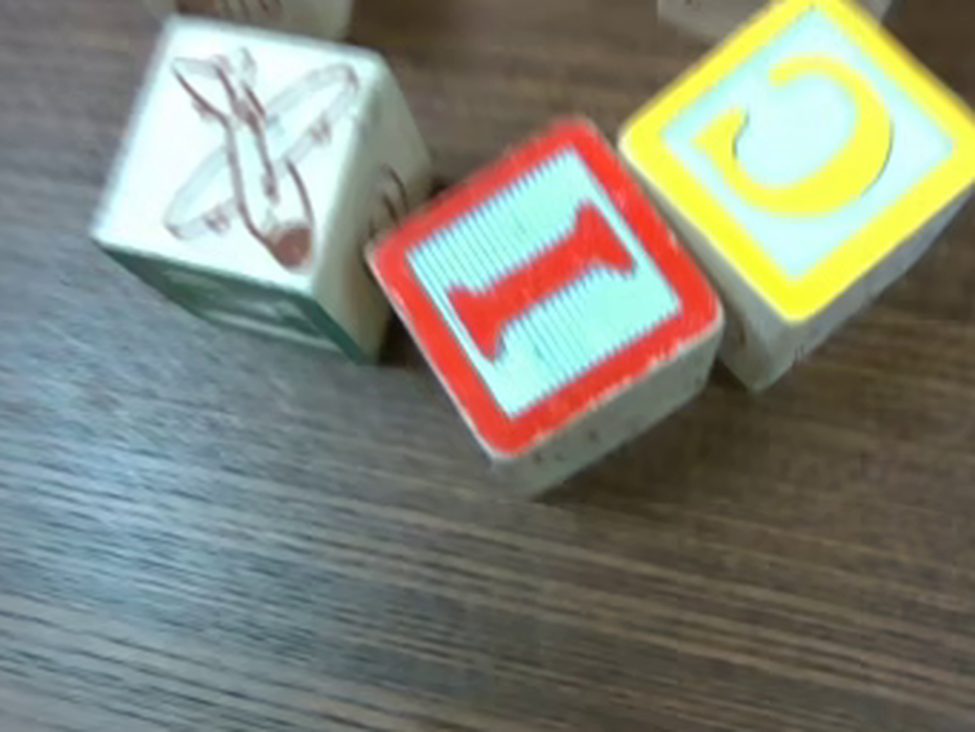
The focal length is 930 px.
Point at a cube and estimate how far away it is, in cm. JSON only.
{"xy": [810, 152], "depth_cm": 10.1}
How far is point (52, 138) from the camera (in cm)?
15.0
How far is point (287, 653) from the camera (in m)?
0.131
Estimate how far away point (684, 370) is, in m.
0.108
